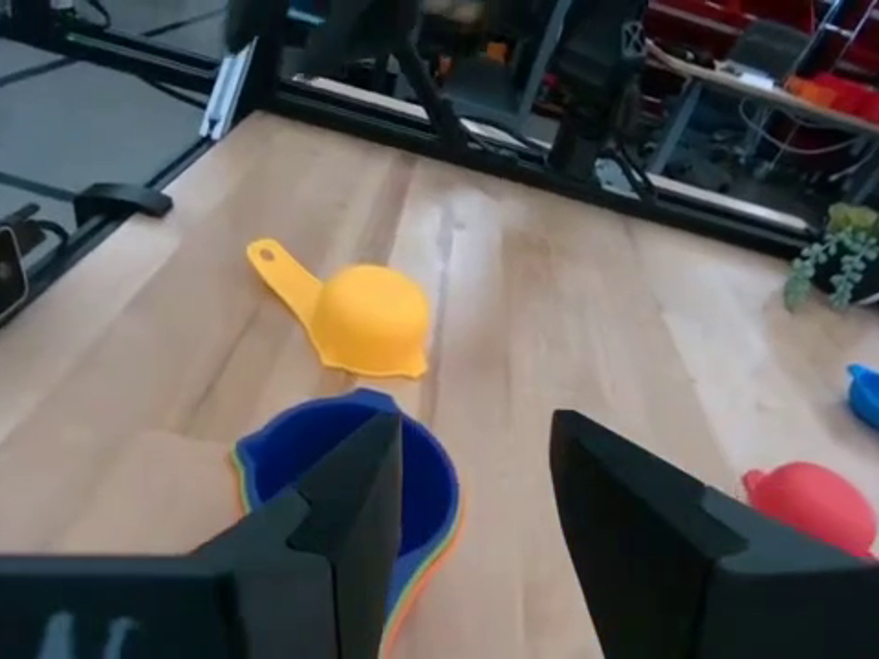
From the camera's view, to reach the red cup near (803,493), which way must the yellow handle near (290,280) travel horizontally?
a. right
b. left
a
I need the gripper to get away from the red cup near (803,493). In the image, should it go down or up?
a. up
b. down
a
The yellow handle near (290,280) won't move. To reach it, does the red cup near (803,493) go up or down in the image?
a. up
b. down
a
Would the gripper fingertips overshoot the red cup near (803,493) given a forward move of 4 inches?
a. No
b. Yes
a
